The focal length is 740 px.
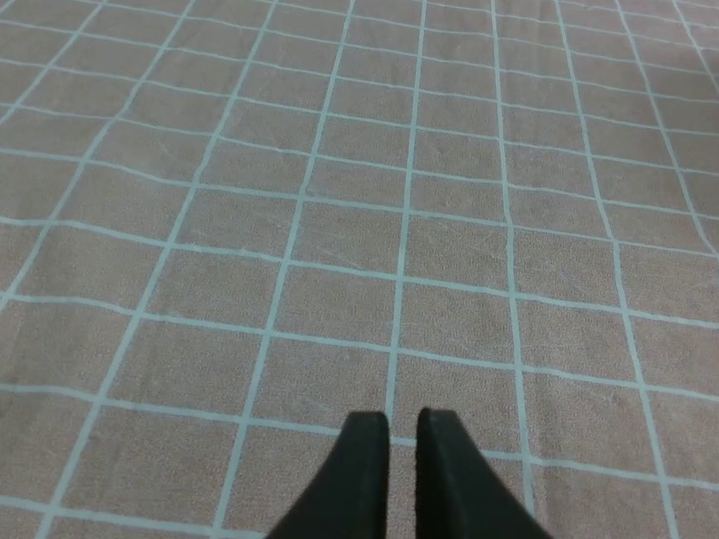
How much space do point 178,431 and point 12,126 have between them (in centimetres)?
18.8

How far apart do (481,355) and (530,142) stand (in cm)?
15.5

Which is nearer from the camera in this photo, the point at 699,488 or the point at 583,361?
the point at 699,488

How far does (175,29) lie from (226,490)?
29.3cm

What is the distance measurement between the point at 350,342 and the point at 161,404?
7.1 centimetres

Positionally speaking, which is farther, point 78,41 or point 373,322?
point 78,41

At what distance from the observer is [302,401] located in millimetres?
258

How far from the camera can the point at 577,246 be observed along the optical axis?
336 millimetres

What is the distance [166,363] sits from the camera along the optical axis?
26.4cm

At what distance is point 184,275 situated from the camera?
29.4 centimetres

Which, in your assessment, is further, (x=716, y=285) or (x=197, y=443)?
(x=716, y=285)

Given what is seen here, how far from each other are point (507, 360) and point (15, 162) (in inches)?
8.97

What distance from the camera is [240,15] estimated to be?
0.452 metres

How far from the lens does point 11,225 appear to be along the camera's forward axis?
303 millimetres

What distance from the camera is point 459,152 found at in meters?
0.376

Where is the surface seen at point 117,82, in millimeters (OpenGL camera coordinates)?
(-124, 96, -384)

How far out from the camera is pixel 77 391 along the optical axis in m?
0.251

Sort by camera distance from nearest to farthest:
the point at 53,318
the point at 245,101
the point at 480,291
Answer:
the point at 53,318 < the point at 480,291 < the point at 245,101

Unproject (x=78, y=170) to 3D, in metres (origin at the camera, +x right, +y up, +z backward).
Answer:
(-0.124, 0.044, -0.332)

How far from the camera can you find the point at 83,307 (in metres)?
0.277

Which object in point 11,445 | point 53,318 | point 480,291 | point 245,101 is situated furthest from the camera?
point 245,101

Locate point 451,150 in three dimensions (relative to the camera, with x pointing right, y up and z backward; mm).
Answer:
(47, 61, -378)

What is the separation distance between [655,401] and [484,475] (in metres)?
0.210
